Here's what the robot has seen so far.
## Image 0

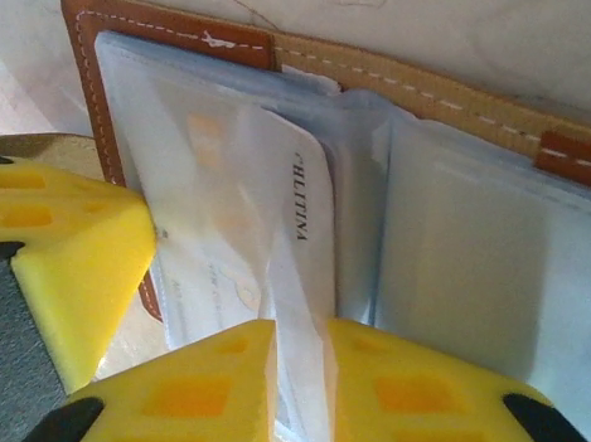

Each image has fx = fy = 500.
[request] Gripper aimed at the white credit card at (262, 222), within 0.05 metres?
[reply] Yes
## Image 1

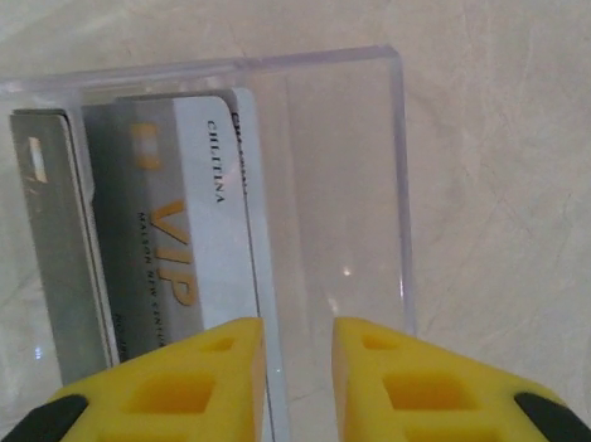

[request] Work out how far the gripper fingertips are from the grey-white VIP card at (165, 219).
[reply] 0.044 metres
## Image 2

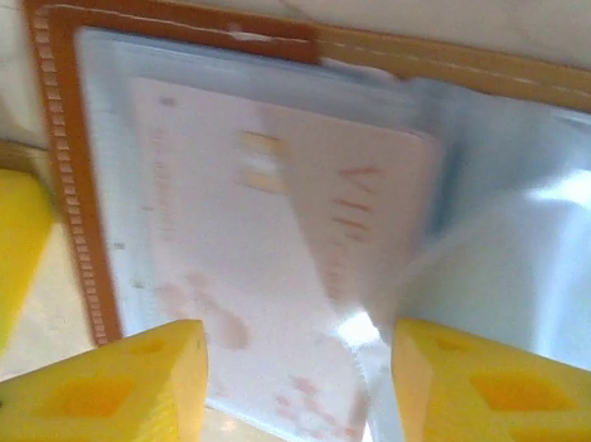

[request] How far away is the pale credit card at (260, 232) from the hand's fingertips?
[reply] 0.022 metres
